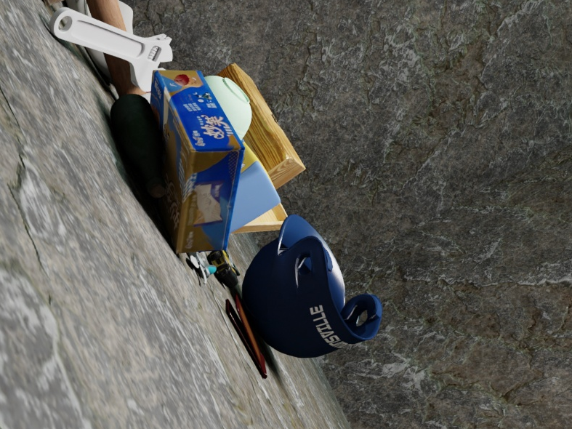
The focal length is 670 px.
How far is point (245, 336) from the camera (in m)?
1.013
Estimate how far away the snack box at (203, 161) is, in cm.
85.5
